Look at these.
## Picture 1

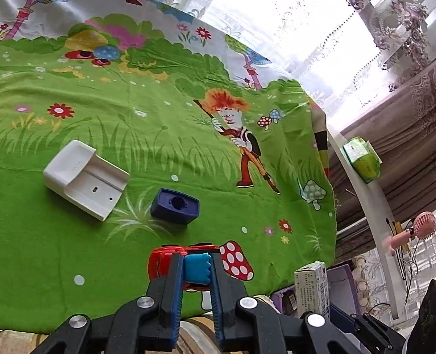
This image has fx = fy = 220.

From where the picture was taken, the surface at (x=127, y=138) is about 28.3 centimetres away.
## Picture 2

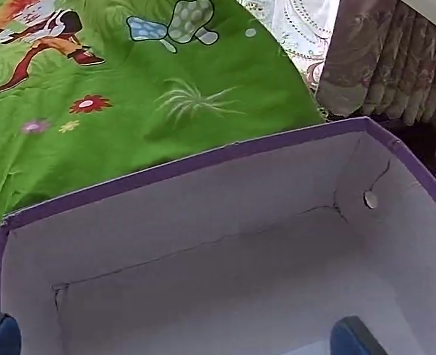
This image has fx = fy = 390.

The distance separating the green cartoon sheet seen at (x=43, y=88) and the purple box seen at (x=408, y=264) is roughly 37.1 centimetres.
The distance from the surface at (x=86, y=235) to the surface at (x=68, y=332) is 9.0 centimetres.
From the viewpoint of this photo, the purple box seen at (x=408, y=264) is 30.2 centimetres away.
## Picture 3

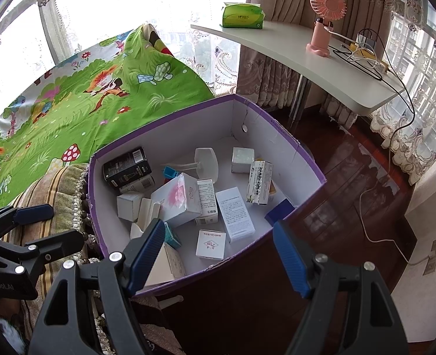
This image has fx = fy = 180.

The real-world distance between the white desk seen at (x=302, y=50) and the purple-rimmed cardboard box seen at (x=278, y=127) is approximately 22.8 centimetres.
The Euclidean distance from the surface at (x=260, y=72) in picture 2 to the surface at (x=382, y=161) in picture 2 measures 13.0 centimetres.
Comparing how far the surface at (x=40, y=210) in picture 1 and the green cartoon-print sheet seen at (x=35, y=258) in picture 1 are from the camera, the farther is the surface at (x=40, y=210) in picture 1.
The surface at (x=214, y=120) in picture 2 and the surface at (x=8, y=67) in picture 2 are 25.1 centimetres apart.
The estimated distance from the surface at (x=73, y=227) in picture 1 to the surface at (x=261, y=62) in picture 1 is 65.7 centimetres.
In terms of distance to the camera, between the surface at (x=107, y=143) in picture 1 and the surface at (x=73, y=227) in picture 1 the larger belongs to the surface at (x=107, y=143) in picture 1.
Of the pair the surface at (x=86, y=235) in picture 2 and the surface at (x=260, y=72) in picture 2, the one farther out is the surface at (x=260, y=72) in picture 2.
